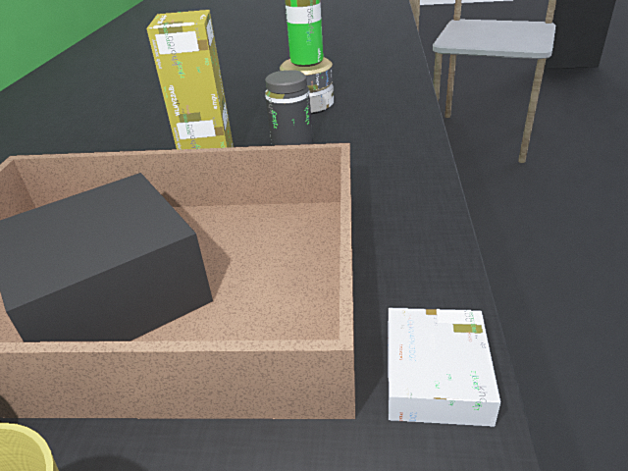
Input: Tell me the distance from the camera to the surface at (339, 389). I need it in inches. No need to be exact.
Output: 14 in
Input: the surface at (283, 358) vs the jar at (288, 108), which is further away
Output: The jar at (288, 108)
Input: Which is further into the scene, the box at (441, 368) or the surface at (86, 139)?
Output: The surface at (86, 139)
